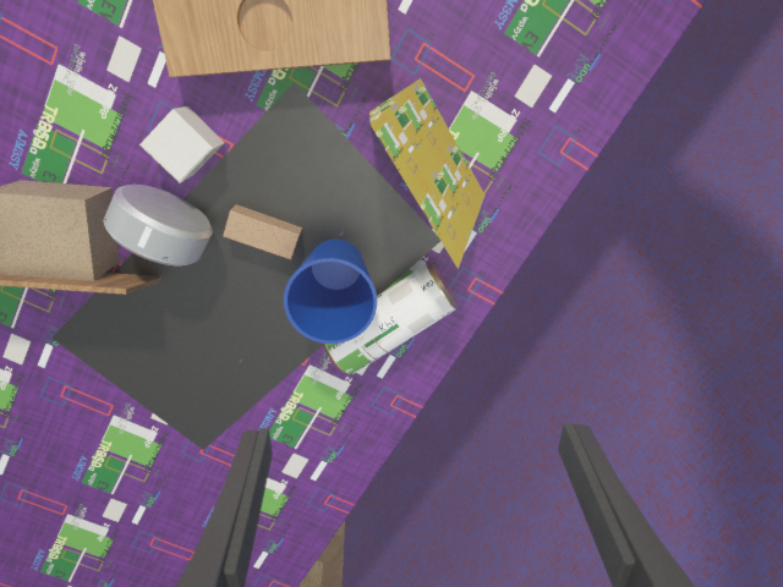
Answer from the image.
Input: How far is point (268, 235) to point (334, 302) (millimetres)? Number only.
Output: 90
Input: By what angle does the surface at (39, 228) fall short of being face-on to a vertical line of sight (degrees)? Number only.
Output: 0
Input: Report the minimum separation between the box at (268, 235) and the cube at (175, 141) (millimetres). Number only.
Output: 46
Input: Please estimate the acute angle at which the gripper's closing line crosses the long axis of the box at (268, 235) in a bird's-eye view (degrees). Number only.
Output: 21
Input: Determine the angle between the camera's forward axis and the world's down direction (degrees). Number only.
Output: 22
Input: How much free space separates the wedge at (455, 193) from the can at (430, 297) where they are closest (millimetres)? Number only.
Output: 35
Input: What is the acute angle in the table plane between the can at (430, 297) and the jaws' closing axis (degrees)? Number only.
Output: 35
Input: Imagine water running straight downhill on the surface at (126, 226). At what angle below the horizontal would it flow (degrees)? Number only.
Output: 21
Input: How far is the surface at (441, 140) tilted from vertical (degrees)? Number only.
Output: 22
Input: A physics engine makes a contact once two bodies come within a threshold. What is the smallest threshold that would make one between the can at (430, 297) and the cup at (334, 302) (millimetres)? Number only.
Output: 13
